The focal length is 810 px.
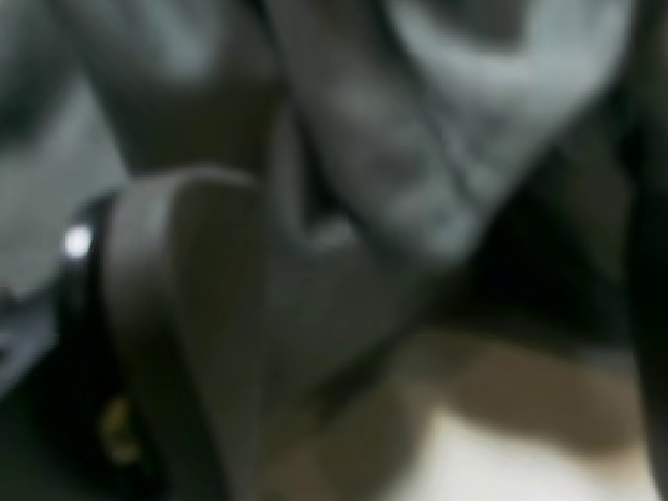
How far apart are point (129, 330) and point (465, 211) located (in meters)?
0.09

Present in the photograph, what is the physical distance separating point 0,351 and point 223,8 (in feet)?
0.32

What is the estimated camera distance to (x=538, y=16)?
151 mm

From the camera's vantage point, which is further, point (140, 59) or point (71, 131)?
point (71, 131)

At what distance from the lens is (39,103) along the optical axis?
1.211 ft

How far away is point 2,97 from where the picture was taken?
0.38m

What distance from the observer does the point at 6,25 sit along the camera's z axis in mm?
379

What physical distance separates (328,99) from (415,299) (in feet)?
0.18

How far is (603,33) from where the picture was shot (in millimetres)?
144

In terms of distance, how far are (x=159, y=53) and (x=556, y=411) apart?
11.4cm

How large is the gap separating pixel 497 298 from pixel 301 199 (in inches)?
2.34

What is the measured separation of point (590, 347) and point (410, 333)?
5.1 cm

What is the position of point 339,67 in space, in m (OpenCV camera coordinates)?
(0.002, -0.036, 0.162)

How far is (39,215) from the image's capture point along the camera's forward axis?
0.34 m

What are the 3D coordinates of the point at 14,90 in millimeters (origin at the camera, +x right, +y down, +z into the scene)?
(-136, -68, 376)

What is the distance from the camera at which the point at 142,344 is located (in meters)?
0.08

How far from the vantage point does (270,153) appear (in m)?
0.17

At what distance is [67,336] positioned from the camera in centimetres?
8.4

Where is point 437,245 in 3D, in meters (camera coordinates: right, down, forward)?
(0.021, -0.001, 0.163)
